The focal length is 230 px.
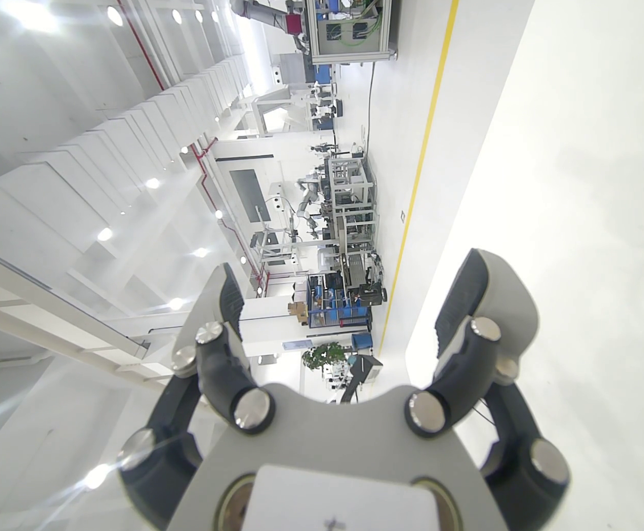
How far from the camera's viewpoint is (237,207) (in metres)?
6.293

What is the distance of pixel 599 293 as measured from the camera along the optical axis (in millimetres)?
175

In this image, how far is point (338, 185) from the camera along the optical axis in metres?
3.741

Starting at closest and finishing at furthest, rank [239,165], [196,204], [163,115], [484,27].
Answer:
[484,27], [163,115], [196,204], [239,165]

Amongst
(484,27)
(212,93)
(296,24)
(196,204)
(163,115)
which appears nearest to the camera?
(484,27)

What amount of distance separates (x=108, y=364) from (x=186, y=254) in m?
2.164

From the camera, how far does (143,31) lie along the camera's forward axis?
328.1 cm

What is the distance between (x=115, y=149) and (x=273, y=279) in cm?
439.9

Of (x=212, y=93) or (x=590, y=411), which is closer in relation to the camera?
(x=590, y=411)

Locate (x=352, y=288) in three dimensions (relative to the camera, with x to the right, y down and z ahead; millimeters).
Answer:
(630, 440, 4558)

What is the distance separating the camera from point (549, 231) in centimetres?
20.9

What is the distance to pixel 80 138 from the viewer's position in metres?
2.502

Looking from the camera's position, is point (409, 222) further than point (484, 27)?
Yes

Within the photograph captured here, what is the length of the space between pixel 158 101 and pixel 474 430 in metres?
4.626

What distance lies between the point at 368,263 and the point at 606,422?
454.0 cm

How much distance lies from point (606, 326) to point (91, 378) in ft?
18.943

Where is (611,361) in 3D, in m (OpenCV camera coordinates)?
(0.239, 0.079, 0.173)

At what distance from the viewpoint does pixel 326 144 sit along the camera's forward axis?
5284 mm

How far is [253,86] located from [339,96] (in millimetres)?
2207

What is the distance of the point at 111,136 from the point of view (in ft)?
8.922

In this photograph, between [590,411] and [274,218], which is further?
[274,218]

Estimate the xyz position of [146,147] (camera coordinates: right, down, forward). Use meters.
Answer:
(-2.301, -1.580, 3.126)

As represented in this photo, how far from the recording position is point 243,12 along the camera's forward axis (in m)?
2.426
